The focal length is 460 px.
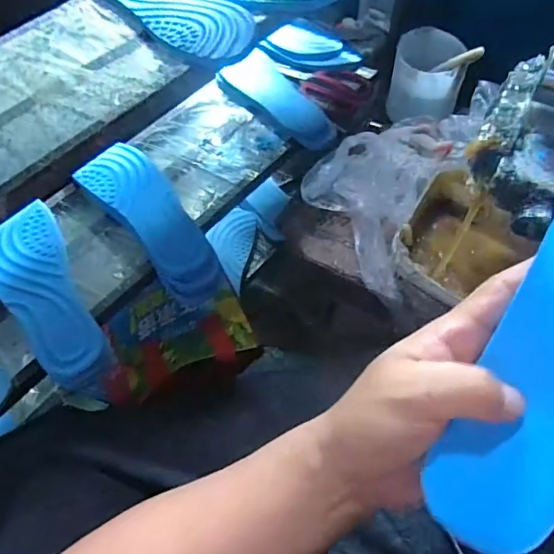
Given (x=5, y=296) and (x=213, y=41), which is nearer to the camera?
(x=213, y=41)

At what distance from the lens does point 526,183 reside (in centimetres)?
30.4

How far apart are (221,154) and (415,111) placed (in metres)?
0.262

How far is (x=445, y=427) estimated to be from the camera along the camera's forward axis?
0.224 meters

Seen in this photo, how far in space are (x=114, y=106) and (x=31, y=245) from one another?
0.741 ft

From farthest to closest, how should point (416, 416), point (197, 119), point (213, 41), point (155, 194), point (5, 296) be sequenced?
1. point (197, 119)
2. point (155, 194)
3. point (5, 296)
4. point (213, 41)
5. point (416, 416)

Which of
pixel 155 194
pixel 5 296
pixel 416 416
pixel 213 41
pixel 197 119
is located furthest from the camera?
pixel 197 119

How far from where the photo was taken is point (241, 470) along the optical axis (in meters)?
0.275

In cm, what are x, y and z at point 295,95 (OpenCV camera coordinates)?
(2.7, -26.3, 65.9)

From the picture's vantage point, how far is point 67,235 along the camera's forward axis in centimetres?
56.2

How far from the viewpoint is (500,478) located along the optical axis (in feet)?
0.737

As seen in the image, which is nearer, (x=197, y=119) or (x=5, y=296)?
(x=5, y=296)

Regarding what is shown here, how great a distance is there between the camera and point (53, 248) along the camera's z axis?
1.794ft

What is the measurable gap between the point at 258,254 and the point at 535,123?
518mm

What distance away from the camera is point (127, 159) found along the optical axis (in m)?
0.598

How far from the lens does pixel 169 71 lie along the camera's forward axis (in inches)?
16.75

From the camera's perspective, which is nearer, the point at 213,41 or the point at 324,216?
the point at 213,41

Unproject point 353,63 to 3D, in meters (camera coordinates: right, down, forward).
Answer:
(0.116, -0.324, 0.688)

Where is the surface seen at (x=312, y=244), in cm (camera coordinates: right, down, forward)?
(4.2, -3.9, 54.2)

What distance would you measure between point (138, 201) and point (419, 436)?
45.7cm

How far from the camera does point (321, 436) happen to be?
25.0 cm

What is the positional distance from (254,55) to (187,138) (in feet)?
0.589

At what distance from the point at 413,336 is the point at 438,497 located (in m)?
0.080
